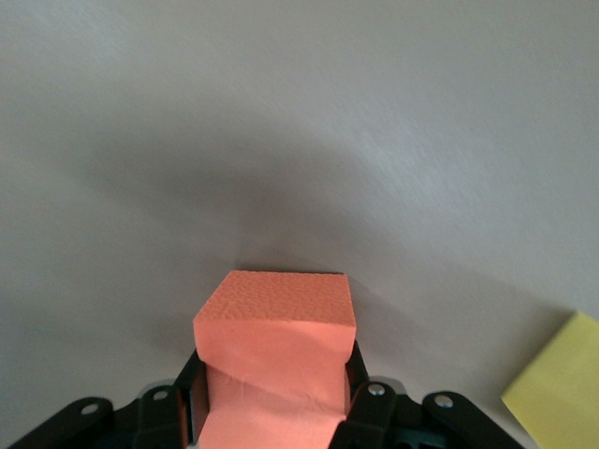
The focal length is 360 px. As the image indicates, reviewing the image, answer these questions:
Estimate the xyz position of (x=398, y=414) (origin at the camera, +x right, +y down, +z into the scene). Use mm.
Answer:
(29, 56, 107)

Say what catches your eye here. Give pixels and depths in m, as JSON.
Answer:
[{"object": "orange block", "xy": [273, 366], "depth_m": 0.128}]

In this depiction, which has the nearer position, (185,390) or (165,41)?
(185,390)

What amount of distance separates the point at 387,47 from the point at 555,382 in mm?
174

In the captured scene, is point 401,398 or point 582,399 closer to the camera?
point 401,398

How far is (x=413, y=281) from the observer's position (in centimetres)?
18.4

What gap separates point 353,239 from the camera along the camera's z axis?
0.596 feet

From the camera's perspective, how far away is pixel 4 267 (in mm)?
191

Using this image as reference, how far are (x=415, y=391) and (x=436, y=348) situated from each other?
0.089ft

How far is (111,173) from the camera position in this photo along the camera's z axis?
18.1 cm

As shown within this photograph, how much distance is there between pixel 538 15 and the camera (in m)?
0.161

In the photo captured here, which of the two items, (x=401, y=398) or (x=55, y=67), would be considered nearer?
(x=401, y=398)

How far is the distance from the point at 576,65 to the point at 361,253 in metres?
0.131

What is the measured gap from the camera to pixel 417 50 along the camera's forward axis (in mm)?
166

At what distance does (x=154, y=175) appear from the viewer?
18.0cm

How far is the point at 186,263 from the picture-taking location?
187mm

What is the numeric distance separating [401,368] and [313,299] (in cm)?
8.1

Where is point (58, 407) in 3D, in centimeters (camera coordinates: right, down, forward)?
(-13.8, 10.3, 20.4)
